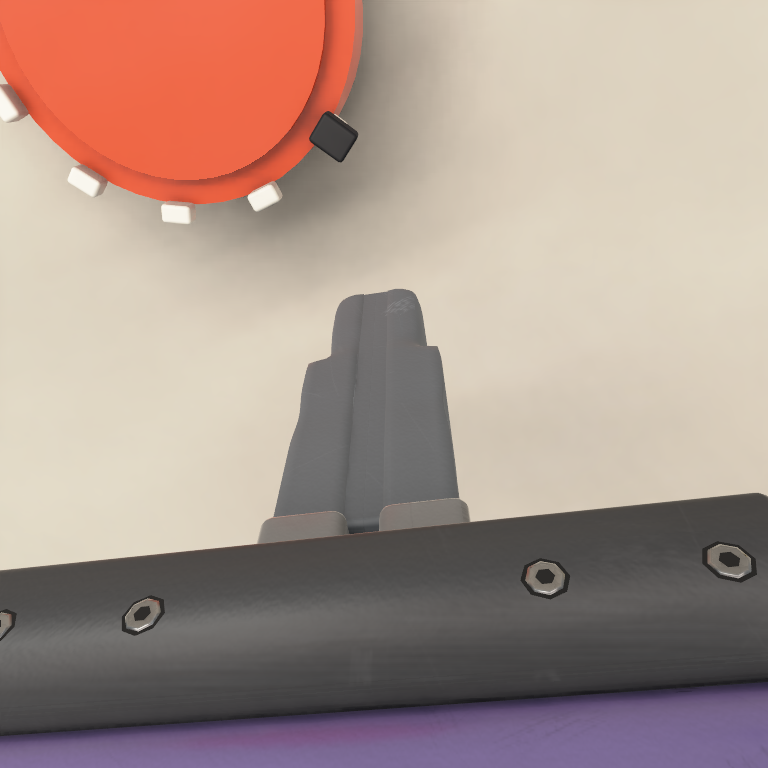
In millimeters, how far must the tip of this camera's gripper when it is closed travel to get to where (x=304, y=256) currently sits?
78

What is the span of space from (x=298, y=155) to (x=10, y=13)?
0.241ft

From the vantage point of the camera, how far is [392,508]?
82mm

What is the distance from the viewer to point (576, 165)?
0.199 meters

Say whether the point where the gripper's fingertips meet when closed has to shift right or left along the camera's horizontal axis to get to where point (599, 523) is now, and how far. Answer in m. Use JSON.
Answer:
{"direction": "right", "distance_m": 0.023}

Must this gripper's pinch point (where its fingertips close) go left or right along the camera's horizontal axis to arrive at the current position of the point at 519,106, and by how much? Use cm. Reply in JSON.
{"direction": "right", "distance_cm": 4.4}

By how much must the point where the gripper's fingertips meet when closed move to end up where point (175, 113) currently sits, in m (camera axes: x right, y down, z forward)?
(-0.054, -0.057, -0.003)

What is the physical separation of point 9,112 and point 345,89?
85 mm

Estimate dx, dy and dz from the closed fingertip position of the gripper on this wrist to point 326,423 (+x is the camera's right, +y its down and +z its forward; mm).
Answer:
(-10, 18, -50)

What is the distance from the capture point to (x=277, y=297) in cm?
22.4

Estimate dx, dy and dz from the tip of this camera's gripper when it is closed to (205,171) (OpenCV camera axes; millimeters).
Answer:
(-48, -45, 3)

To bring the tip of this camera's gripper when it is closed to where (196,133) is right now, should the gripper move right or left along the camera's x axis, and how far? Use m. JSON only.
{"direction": "left", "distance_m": 0.049}

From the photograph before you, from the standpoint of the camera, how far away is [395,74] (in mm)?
187

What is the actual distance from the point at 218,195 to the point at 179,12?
0.141 ft

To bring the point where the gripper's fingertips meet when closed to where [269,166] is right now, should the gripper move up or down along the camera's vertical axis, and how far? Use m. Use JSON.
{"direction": "up", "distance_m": 0.047}

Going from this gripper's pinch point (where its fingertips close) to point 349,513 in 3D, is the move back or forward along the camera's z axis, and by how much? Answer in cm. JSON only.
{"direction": "back", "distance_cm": 6.8}

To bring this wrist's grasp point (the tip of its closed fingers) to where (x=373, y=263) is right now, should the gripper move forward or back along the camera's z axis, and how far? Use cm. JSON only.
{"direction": "forward", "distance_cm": 6.4}

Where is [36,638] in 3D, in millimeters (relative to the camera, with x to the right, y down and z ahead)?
(-38, 28, 64)

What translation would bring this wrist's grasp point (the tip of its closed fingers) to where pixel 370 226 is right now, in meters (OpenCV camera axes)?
(-0.005, -0.045, 0.057)

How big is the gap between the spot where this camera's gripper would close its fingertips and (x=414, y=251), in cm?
7.2
